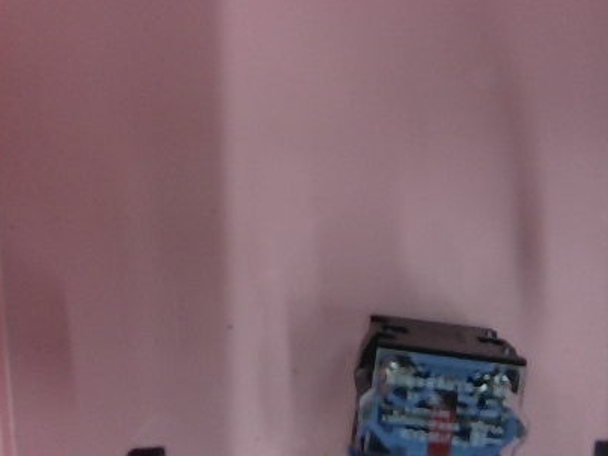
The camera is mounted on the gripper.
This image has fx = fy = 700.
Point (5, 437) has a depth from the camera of 0.186 m.
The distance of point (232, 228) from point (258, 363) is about 0.036 m.
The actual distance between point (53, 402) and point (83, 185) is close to 0.057 m.
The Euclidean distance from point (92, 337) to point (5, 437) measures 0.036 m.
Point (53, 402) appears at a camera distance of 0.185 m.
